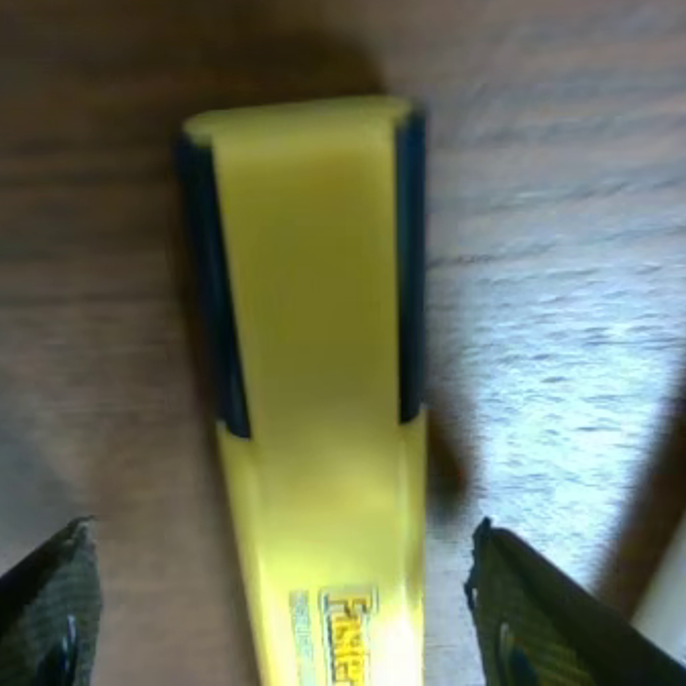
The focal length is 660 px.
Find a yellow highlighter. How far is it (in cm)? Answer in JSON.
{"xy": [302, 169], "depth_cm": 5.8}
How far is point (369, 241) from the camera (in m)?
0.061
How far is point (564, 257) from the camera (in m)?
0.080
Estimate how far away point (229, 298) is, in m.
0.064
